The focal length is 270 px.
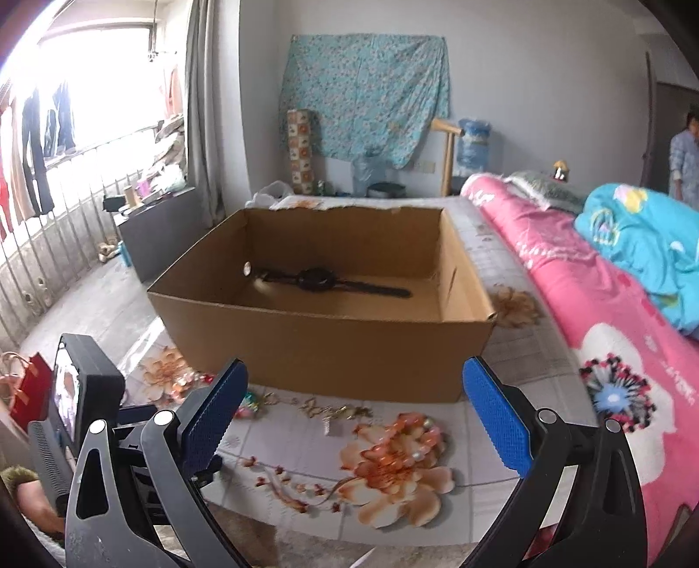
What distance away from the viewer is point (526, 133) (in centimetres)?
158.6

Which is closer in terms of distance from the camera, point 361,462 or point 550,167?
point 361,462

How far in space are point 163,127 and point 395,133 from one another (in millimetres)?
1965

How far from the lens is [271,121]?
5.932 feet

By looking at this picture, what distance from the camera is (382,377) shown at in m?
0.212

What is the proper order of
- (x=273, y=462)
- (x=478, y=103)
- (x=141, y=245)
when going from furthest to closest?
(x=478, y=103)
(x=141, y=245)
(x=273, y=462)

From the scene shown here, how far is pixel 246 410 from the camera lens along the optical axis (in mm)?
228

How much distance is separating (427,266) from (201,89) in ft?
6.538

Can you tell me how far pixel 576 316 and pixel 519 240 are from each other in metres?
0.246

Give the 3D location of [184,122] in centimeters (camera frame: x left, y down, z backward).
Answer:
(133.9, -128.1, -145.5)

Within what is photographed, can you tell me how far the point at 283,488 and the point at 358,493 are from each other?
6.1 centimetres

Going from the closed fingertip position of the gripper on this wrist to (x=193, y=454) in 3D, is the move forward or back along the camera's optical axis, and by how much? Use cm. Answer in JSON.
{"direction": "back", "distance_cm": 7.0}

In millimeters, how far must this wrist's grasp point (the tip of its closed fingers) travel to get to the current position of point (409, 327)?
57

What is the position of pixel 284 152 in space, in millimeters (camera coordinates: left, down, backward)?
(624, -1167, -2037)

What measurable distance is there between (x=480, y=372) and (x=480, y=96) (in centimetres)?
228.6

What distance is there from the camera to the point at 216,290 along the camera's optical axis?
0.325m

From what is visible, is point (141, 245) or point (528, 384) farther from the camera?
point (141, 245)

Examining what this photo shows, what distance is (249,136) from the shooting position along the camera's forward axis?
159.2 centimetres

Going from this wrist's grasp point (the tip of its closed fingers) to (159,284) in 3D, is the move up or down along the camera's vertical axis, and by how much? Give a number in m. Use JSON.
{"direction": "up", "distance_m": 0.041}

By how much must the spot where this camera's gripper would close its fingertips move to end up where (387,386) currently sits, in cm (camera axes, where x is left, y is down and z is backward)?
(-2.5, 4.9, -9.1)

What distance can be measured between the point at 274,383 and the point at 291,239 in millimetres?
227

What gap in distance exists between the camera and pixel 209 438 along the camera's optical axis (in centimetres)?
6.9

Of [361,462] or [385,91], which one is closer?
[361,462]

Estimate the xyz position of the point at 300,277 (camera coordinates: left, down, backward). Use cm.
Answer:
(8.4, -1.6, -39.0)

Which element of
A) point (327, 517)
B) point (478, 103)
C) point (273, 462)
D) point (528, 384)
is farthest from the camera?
point (478, 103)

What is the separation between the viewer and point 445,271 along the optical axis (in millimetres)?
319

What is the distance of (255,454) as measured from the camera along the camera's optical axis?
192 millimetres
